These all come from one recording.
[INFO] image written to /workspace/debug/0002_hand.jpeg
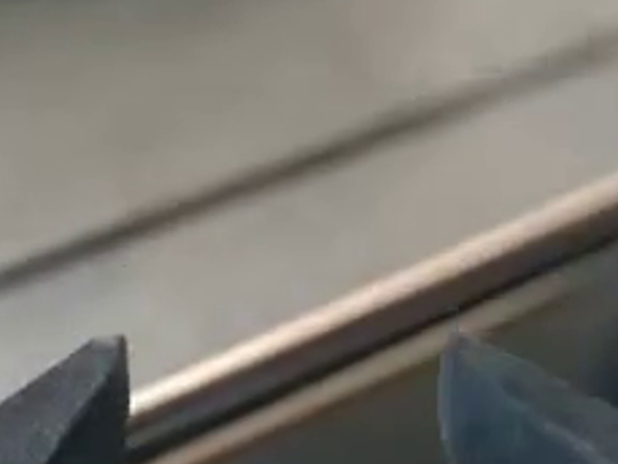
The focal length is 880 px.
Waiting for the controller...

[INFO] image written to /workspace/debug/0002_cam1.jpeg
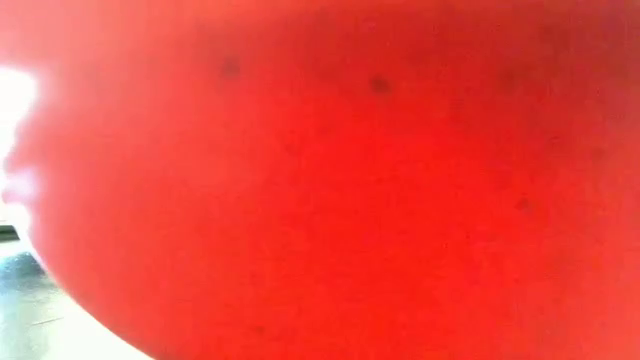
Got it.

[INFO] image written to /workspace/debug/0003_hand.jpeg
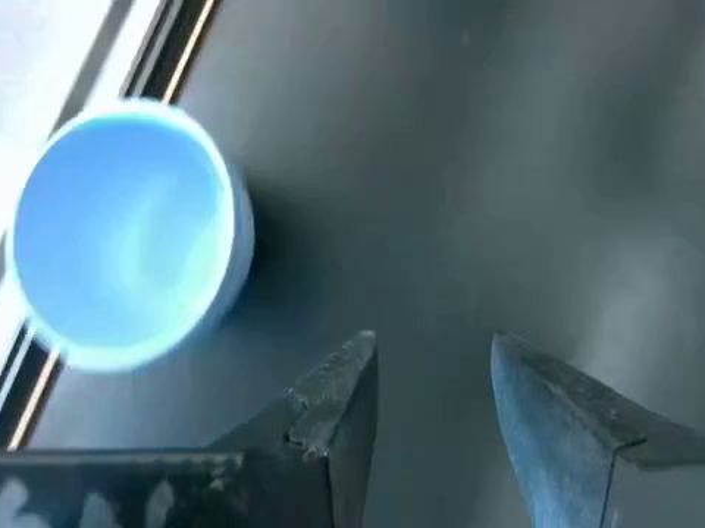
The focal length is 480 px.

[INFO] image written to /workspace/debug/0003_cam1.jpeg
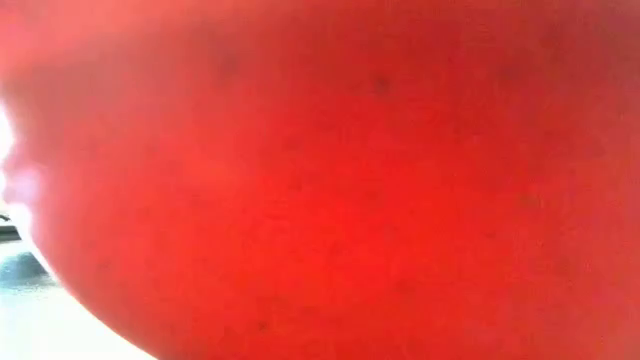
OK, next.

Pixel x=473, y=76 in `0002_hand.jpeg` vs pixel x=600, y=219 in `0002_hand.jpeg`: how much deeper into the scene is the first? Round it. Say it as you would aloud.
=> five feet
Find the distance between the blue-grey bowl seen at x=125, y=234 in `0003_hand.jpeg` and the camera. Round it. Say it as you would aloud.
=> one foot
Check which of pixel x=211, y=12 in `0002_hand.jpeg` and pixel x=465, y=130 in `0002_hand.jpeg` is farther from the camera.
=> pixel x=211, y=12 in `0002_hand.jpeg`
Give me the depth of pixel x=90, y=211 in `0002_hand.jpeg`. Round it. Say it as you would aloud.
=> six feet
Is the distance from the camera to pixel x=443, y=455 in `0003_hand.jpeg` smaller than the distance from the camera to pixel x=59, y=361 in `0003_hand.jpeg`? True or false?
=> true
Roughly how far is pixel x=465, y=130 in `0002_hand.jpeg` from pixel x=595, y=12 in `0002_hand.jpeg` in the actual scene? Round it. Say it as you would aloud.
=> two feet
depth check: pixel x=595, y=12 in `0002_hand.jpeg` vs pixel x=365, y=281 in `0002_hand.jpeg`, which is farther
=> pixel x=595, y=12 in `0002_hand.jpeg`
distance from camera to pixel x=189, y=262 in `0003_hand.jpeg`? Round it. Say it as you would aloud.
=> one foot
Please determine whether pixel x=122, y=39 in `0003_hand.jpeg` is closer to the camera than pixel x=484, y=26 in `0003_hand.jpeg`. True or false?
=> false
